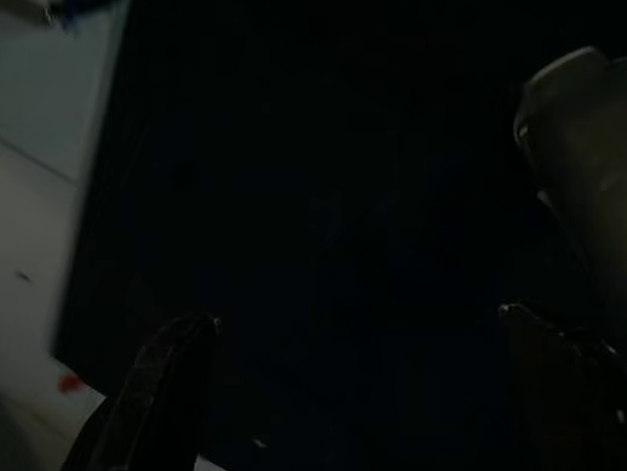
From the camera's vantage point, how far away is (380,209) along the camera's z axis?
0.875 feet

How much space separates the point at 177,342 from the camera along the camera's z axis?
84mm

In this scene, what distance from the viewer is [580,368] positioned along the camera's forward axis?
0.255ft

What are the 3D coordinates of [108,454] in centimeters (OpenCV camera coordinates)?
(-2.7, 2.9, 6.4)

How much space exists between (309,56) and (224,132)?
0.06m

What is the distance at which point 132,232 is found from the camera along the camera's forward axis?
0.35 metres

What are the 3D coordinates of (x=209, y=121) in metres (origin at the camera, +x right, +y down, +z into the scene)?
(-0.059, -0.064, 0.281)

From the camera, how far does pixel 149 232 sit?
0.34 metres

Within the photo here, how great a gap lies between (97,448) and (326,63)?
225 millimetres

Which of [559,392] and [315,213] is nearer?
[559,392]

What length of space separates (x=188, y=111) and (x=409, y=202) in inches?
5.43

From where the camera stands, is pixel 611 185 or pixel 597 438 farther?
pixel 611 185

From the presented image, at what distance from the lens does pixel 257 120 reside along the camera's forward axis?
0.882 feet

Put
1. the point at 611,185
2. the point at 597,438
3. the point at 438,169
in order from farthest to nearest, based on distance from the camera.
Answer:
the point at 438,169 → the point at 611,185 → the point at 597,438

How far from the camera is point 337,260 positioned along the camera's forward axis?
296 millimetres

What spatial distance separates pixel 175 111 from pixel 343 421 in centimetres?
21.9

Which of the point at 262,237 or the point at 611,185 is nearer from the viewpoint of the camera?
the point at 611,185

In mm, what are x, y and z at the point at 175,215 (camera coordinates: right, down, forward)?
(-91, -13, 325)

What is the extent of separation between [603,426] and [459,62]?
19.5cm

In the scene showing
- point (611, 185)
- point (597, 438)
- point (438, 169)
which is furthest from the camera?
point (438, 169)

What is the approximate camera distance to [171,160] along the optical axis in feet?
0.99

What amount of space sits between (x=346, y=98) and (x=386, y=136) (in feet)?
0.09

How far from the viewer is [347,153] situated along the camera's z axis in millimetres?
269
